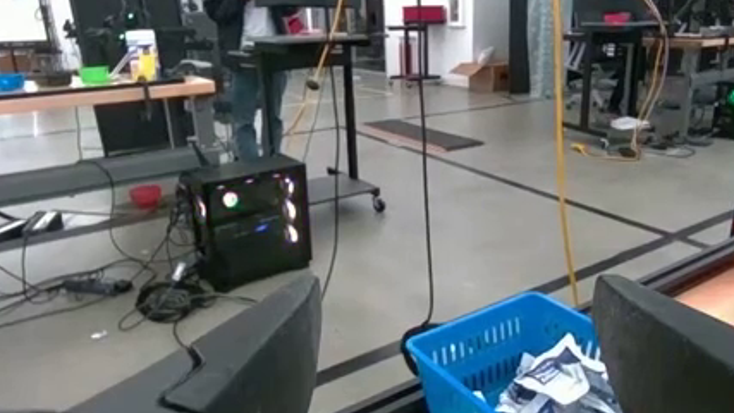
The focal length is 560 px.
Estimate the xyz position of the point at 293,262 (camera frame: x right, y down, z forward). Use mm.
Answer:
(-268, 205, 2078)

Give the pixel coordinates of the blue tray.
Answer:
(477, 382)

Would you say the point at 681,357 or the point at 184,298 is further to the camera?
the point at 184,298

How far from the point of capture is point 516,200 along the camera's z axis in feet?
8.229

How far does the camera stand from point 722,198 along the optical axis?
243.6 centimetres

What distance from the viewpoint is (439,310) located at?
169.3 cm

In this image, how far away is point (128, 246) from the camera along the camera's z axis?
2296mm

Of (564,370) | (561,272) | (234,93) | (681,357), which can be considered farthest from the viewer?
(234,93)

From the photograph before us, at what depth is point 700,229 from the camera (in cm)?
215.3

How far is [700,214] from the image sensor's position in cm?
230.8

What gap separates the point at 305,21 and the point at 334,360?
61.05 inches

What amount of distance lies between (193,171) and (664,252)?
1739 mm

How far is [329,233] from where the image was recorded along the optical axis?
7.563ft

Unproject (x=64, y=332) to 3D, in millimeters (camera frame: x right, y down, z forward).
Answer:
(-912, 382, 1743)

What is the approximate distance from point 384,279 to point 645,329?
184.9 centimetres

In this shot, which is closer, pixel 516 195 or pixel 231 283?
pixel 231 283

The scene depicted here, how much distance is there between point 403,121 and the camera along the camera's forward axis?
3977 mm

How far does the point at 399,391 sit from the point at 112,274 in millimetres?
1981
